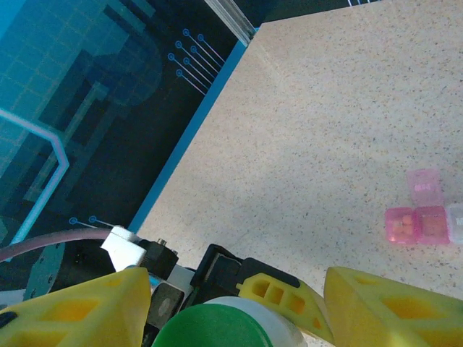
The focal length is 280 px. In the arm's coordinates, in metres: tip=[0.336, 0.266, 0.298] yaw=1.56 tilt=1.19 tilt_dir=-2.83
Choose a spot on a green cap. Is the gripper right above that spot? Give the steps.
Green cap: pixel (210, 329)
Spot straight below the gripper: (418, 342)
Offset right in the image ~ -0.008 m
Offset up in the image ~ -0.014 m (measured parallel to the ground, though from here the point appears above the landing spot)
Image right, in the arm's axes = (cos(yaw), sin(yaw)) = (cos(1.56), sin(1.56)) = (0.011, 1.000)
Image up, in the arm's axes = (-sin(yaw), cos(yaw)) = (-1.000, 0.011)
Move = offset right * image right + offset up * image up = -0.008 * (0.011, 1.000) + (-0.014) * (-1.000, 0.011) = (0.014, -0.008) m
Goal = tip + move = (0.336, 0.266) + (0.014, -0.008) = (0.350, 0.258) m
Distance to move = sqrt(0.014**2 + (-0.008)**2) = 0.016 m
Lined up (within 0.02 m)? 0.016 < 0.02, so yes
